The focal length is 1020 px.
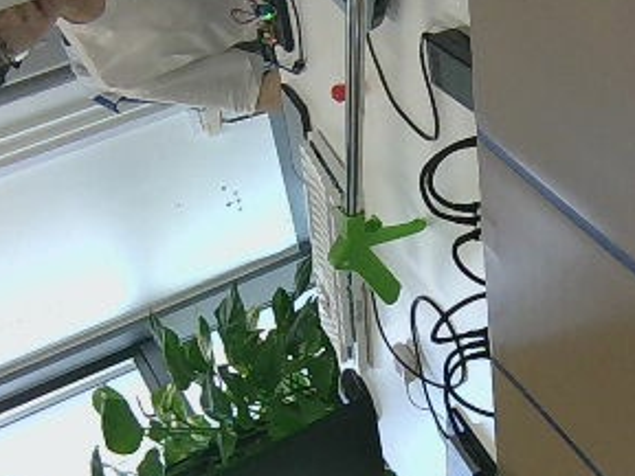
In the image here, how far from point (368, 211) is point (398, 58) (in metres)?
0.320

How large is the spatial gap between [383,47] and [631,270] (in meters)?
0.501

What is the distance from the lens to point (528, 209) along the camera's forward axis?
740 mm

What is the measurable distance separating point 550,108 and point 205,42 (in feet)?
3.662

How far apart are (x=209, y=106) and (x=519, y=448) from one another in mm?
1022

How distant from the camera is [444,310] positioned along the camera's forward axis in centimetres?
119.3

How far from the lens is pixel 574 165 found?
2.140 feet

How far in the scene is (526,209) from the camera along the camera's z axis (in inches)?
29.29

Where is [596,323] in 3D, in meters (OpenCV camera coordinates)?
(0.197, 0.060, 0.706)

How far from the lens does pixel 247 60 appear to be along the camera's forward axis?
1758 millimetres

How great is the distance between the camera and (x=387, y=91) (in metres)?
1.102

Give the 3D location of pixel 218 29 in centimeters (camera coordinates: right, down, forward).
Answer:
(-15.5, -33.0, 169.0)

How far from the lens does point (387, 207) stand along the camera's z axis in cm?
125.3

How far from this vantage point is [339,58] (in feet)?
3.936

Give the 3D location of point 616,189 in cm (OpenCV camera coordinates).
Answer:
(18.3, -3.0, 61.8)

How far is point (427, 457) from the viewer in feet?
4.907
